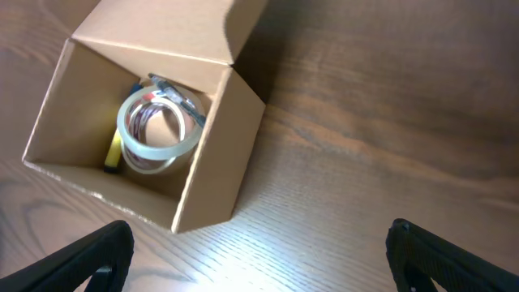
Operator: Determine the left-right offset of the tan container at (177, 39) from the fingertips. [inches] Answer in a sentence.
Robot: The left/right gap between the gripper fingers and the tan container measures 2.8 inches left.
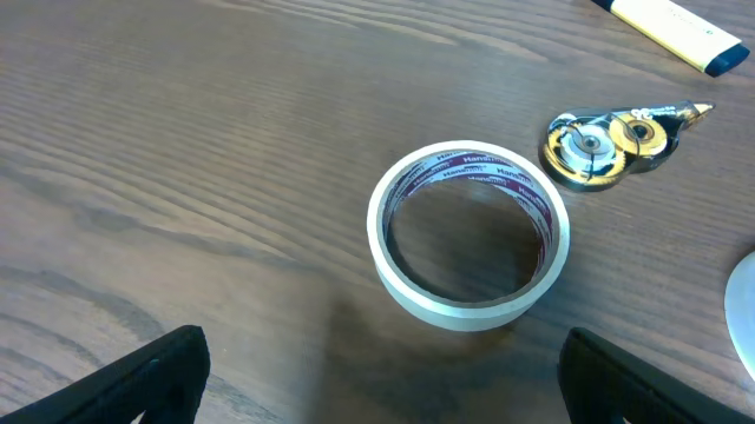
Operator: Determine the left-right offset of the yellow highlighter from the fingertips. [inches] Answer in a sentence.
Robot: The left/right gap between the gripper fingers and the yellow highlighter measures 7.6 inches right.
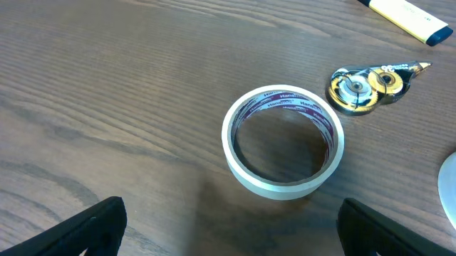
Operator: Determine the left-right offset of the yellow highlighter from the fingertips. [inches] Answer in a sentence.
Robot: The left/right gap between the gripper fingers and the yellow highlighter measures 7.7 inches right.
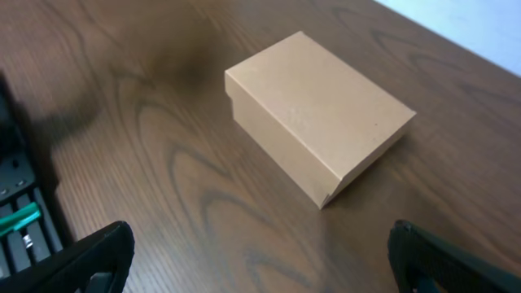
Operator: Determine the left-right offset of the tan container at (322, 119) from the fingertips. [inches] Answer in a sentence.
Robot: The left/right gap between the gripper fingers and the tan container measures 2.8 inches right.
